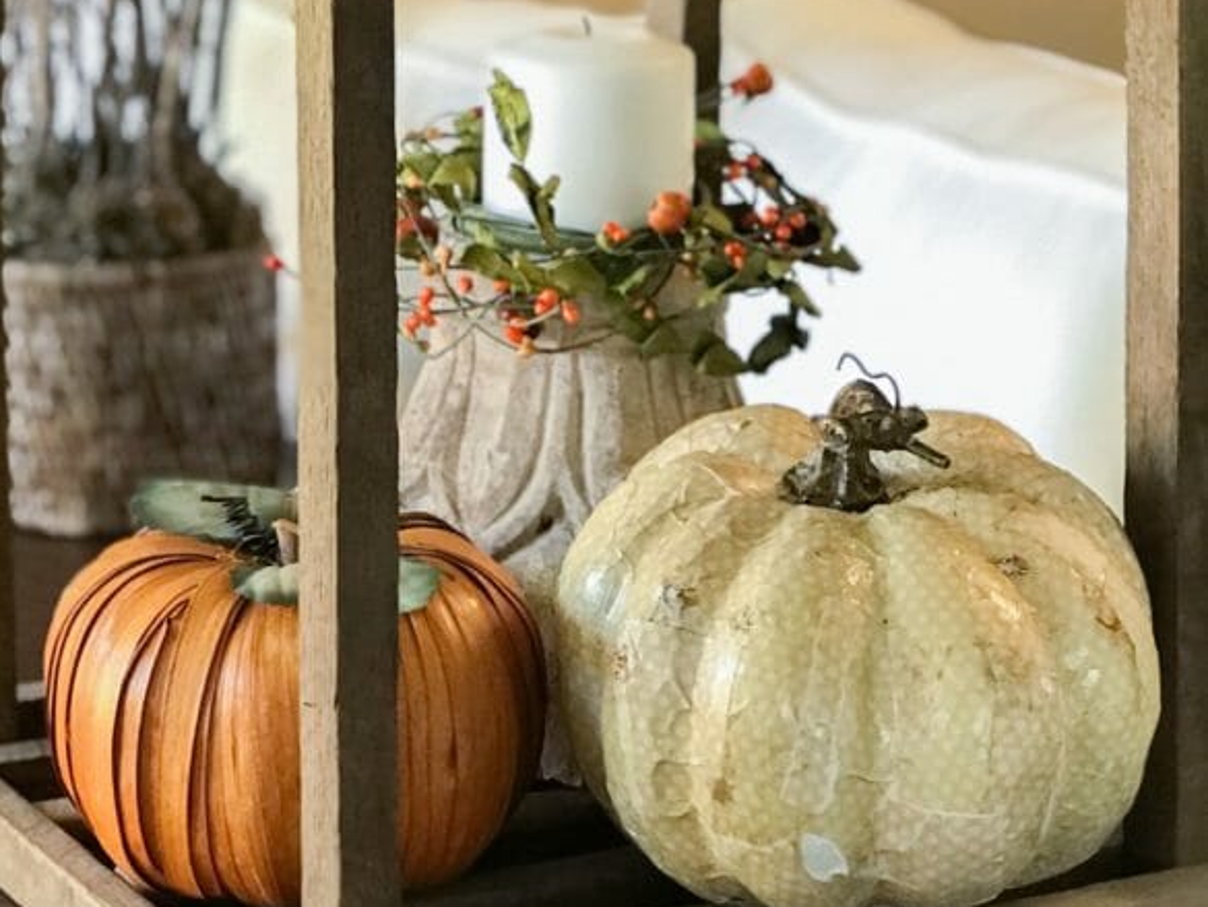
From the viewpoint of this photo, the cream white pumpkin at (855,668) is 1.5 metres away.
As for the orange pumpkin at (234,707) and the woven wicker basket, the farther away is the woven wicker basket.
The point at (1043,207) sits 1.8 metres from the camera.
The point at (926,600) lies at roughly 1.5 metres from the camera.
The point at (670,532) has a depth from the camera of 1.5 metres.
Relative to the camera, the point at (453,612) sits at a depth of 1.5 metres.
